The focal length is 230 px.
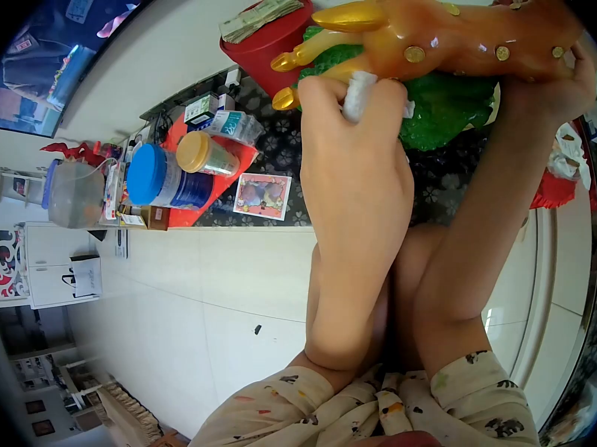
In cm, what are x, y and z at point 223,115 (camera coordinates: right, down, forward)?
(-15.7, -22.6, 42.4)

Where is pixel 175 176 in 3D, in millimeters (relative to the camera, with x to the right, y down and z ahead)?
(-244, -96, 403)

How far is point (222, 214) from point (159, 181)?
0.568ft

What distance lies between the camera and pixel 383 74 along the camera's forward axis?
0.363 feet

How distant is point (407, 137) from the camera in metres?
0.141

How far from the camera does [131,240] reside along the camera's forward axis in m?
1.375

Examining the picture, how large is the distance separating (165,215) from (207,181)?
202 mm

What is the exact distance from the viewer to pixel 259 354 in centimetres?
90.2

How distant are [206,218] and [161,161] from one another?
192 millimetres

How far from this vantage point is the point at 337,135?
0.376 feet

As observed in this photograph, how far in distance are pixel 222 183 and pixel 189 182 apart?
0.282 feet

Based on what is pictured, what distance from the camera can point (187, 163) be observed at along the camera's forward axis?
379 mm

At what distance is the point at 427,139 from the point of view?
140 mm

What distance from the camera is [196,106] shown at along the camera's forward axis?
0.455 meters

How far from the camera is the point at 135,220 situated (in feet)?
1.683

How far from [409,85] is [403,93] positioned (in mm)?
38

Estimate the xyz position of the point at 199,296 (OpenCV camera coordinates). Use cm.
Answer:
(-52.2, 37.6, 108.1)
